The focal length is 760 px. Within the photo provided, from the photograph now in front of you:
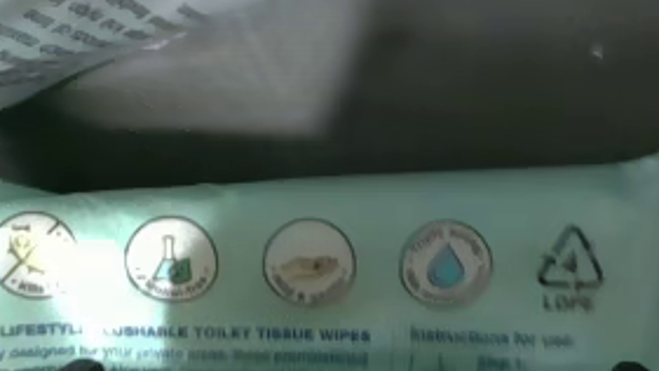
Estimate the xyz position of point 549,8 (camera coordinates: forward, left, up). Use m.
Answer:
(0.113, -0.033, 0.027)

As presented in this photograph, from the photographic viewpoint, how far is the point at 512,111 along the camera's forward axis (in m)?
0.12

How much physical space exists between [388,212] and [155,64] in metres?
0.05

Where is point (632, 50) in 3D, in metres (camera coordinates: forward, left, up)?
(0.113, -0.046, 0.020)

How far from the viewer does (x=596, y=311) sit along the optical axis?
0.361 feet

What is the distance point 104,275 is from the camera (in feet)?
0.37

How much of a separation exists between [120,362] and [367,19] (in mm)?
63

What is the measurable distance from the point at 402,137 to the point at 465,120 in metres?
0.01

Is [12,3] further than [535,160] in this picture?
No

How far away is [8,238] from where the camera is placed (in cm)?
11.3

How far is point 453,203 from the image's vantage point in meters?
0.11

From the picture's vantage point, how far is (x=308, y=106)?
0.402 feet

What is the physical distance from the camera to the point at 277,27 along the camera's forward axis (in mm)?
121

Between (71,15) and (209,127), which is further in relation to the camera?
(209,127)

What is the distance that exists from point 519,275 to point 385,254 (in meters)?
0.02

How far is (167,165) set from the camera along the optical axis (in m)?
0.13

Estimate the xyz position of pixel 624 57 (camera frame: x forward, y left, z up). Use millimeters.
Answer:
(113, -45, 19)

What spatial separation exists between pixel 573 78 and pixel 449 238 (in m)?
0.03

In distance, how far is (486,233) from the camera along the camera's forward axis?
0.365ft

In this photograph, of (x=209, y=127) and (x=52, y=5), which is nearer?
(x=52, y=5)
